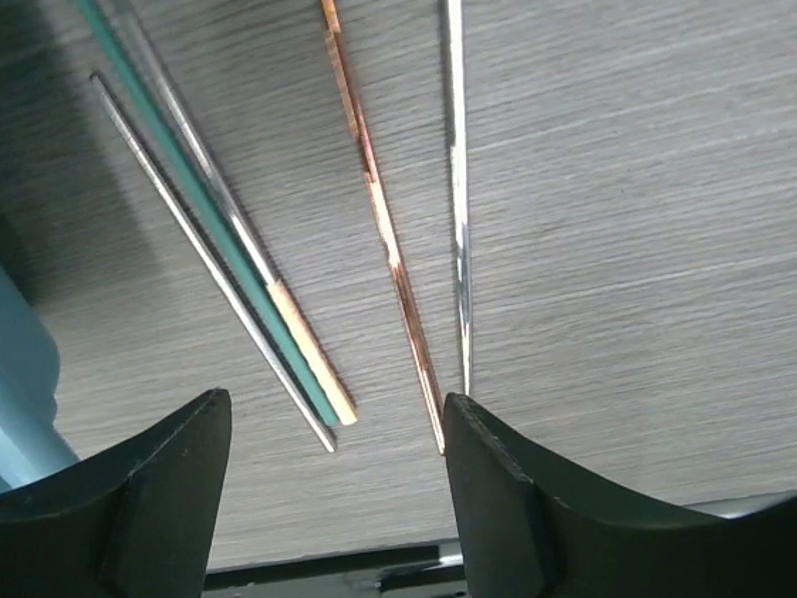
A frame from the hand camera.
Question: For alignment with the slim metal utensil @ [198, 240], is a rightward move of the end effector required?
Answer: no

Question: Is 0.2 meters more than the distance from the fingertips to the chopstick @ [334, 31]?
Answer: yes

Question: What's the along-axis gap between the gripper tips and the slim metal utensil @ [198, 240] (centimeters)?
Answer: 7.7 centimeters

